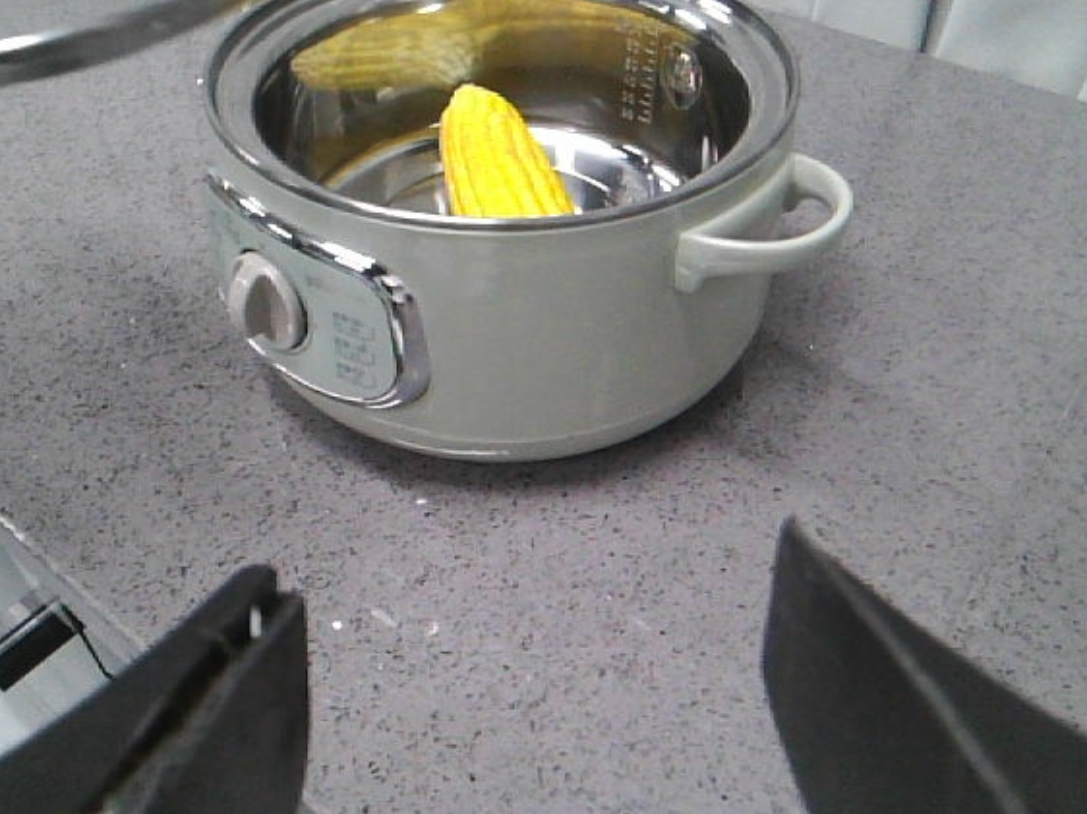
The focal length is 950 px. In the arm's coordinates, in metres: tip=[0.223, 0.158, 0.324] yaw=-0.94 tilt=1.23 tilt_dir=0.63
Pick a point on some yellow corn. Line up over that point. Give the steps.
Yellow corn: at (499, 174)
Where the gripper would land: below the image
Error right in the image ≈ -0.010 m
Error up in the image ≈ 0.292 m
Image right, in the arm's axes = (cos(yaw), sin(yaw)) = (cos(-0.94), sin(-0.94)) = (0.590, -0.808)
Image up, in the arm's axes = (-sin(yaw), cos(yaw)) = (0.808, 0.590)
Move = error right × image right + error up × image up = -0.010 × (0.590, -0.808) + 0.292 × (0.808, 0.590) = (0.230, 0.180) m
New position = tip + move = (0.223, 0.158) + (0.230, 0.180) = (0.453, 0.338) m
Distance to move = √(0.230² + 0.180²) = 0.292 m
Lined up already (within 0.02 m)? 0.292 ≥ 0.02, so no
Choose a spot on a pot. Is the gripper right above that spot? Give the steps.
Pot: at (469, 339)
Where the gripper would land: below the image
Error right in the image ≈ -0.020 m
Error up in the image ≈ 0.191 m
Image right, in the arm's axes = (cos(yaw), sin(yaw)) = (cos(-0.94), sin(-0.94)) = (0.590, -0.808)
Image up, in the arm's axes = (-sin(yaw), cos(yaw)) = (0.808, 0.590)
Move = error right × image right + error up × image up = -0.020 × (0.590, -0.808) + 0.191 × (0.808, 0.590) = (0.143, 0.129) m
New position = tip + move = (0.223, 0.158) + (0.143, 0.129) = (0.366, 0.287) m
Distance to move = √(0.143² + 0.129²) = 0.193 m
Lined up (within 0.02 m)? 0.193 ≥ 0.02, so no
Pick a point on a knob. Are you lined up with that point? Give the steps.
Knob: at (262, 300)
Where the gripper would land: below the image
Error right in the image ≈ -0.097 m
Error up in the image ≈ 0.216 m
Image right, in the arm's axes = (cos(yaw), sin(yaw)) = (cos(-0.94), sin(-0.94)) = (0.590, -0.808)
Image up, in the arm's axes = (-sin(yaw), cos(yaw)) = (0.808, 0.590)
Move = error right × image right + error up × image up = -0.097 × (0.590, -0.808) + 0.216 × (0.808, 0.590) = (0.117, 0.206) m
New position = tip + move = (0.223, 0.158) + (0.117, 0.206) = (0.340, 0.364) m
Distance to move = √(0.117² + 0.206²) = 0.237 m
Lined up (within 0.02 m)? 0.237 ≥ 0.02, so no
